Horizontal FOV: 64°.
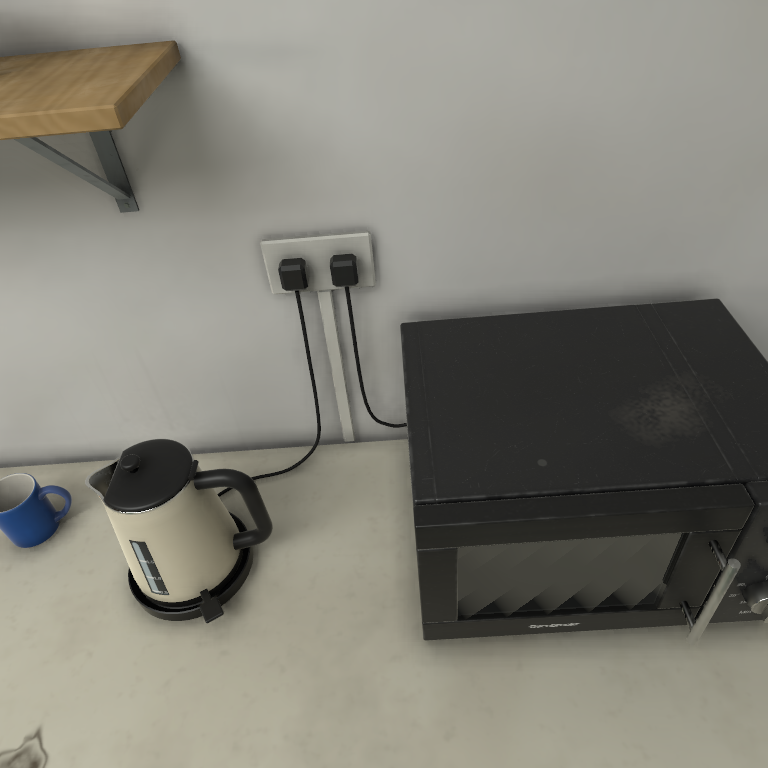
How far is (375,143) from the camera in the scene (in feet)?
2.454

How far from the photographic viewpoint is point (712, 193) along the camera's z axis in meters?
0.802

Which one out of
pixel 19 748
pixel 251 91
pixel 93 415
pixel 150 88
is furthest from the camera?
pixel 93 415

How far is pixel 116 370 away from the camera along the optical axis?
38.55 inches

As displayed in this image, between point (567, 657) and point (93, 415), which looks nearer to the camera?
point (567, 657)

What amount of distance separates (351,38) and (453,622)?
696mm

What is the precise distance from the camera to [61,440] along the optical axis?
1084mm

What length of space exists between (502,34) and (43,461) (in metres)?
1.024

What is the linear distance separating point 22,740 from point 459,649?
557 mm

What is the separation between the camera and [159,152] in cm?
74.9

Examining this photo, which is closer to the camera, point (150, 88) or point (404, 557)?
point (150, 88)

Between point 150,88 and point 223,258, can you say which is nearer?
point 150,88

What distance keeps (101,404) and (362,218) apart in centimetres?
55.8

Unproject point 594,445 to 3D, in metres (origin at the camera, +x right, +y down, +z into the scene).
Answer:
(0.237, 0.069, 0.687)

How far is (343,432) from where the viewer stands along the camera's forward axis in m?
1.073

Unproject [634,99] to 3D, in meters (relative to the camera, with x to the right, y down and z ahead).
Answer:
(0.296, -0.336, 0.721)

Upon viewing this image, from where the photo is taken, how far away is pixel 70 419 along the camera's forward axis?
1.050 meters

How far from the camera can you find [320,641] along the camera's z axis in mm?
821

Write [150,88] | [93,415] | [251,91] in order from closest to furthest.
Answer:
[150,88]
[251,91]
[93,415]

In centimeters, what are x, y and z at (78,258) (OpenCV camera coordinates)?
(-42.2, -17.3, 84.4)

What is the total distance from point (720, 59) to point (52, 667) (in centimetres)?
112.7

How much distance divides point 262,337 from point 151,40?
415mm

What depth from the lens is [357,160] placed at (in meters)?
0.762
